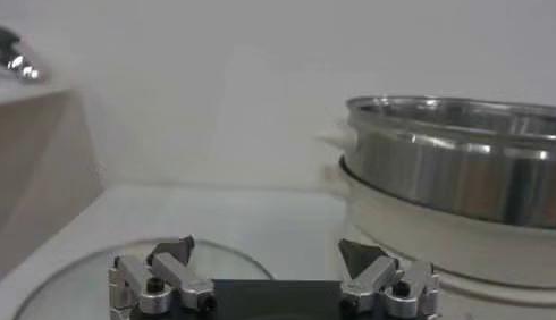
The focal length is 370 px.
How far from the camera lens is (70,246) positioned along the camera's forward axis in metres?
0.52

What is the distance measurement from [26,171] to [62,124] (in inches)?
5.54

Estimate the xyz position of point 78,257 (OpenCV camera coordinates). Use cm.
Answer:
(-27.8, 13.5, 50.3)

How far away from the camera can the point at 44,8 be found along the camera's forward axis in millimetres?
658

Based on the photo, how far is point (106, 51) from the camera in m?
0.68

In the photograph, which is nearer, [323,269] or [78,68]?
[323,269]

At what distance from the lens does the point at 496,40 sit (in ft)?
2.21

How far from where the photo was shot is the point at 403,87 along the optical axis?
0.69 m

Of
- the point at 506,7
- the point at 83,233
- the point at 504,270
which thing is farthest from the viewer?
the point at 506,7

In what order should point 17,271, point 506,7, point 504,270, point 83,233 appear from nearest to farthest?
1. point 504,270
2. point 17,271
3. point 83,233
4. point 506,7

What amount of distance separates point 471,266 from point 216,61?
521 mm

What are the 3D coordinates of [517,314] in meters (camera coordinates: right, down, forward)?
(0.211, 0.136, 0.343)

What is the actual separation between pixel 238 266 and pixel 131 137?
14.73 inches

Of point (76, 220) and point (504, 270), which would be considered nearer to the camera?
point (504, 270)

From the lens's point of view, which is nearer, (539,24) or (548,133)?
(548,133)

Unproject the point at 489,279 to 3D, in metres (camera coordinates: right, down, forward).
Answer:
(0.184, 0.104, 0.339)

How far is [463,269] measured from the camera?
343 millimetres

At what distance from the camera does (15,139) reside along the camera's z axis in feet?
2.40

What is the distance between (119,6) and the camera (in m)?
0.65

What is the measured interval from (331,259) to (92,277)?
0.32 metres

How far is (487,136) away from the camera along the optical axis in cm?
30.3

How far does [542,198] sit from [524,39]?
19.75 inches

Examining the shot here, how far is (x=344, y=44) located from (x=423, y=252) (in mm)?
427
